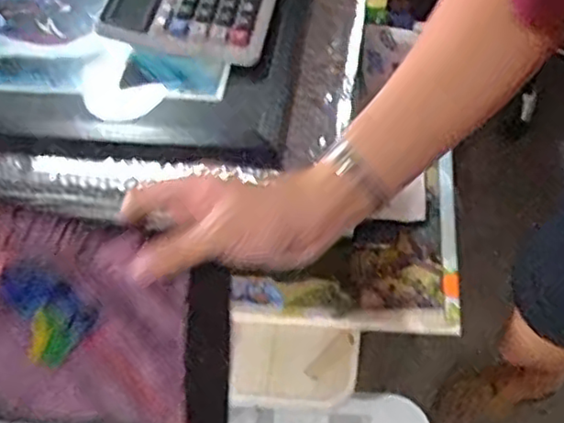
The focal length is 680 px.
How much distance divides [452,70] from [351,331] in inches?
11.89

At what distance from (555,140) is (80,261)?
4.054 feet

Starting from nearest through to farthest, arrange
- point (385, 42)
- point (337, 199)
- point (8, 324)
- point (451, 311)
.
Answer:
point (8, 324)
point (337, 199)
point (451, 311)
point (385, 42)

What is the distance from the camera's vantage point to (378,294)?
66.8 centimetres

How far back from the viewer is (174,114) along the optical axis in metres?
0.663

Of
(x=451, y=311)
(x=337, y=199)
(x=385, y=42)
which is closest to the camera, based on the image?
(x=337, y=199)

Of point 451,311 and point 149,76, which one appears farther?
point 149,76

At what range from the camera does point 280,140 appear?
26.16 inches

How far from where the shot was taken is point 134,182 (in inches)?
26.36

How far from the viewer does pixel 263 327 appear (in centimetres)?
64.8

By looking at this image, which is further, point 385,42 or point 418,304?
point 385,42

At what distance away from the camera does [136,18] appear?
687mm

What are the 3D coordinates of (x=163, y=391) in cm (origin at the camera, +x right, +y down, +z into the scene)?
(-6.9, 10.7, 40.7)

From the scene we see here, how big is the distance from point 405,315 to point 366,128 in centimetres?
26.4

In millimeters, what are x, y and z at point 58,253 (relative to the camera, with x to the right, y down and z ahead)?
(-129, 25, 408)

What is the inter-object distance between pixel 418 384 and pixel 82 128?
934 millimetres

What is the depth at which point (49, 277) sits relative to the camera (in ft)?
1.310

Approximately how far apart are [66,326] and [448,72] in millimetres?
281

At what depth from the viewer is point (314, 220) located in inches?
16.98

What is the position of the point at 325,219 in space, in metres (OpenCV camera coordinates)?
(0.028, 0.006, 0.434)

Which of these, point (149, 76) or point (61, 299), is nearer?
point (61, 299)

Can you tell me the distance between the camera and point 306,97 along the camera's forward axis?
0.700 m

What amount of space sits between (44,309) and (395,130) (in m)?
0.236
